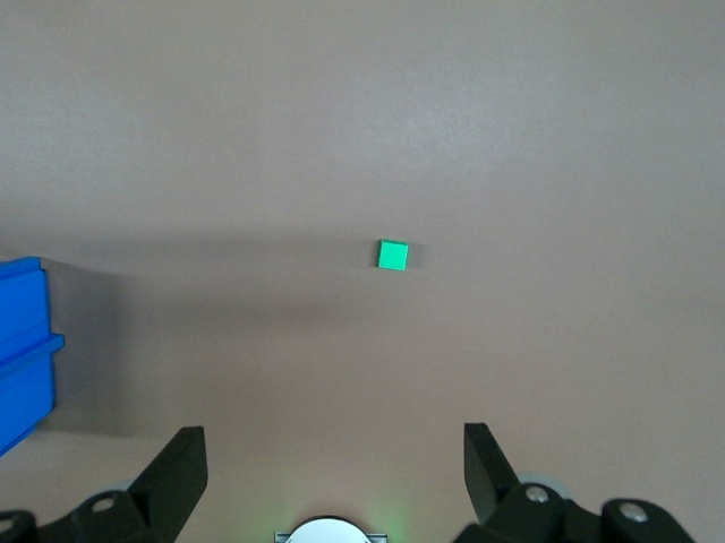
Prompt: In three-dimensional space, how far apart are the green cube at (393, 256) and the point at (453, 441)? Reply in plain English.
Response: Measured in 3D, the distance from the green cube at (393, 256) to the point at (453, 441) is 12.6 inches.

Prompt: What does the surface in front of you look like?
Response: It's a plain, smooth, greyish-beige surface.

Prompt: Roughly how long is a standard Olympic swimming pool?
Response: An Olympic swimming pool is 50 metres long.

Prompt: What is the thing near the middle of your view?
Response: A small green cube.

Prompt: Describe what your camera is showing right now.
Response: Between my two black gripper fingers at the bottom, I see a plain surface with a small green cube near the middle and part of a blue container at the left edge.

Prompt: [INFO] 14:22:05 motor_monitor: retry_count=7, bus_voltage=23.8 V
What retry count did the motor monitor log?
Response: The motor monitor logged a retry count of 7.

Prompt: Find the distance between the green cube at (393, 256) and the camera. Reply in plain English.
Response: The green cube at (393, 256) has a depth from the camera of 23.0 inches.

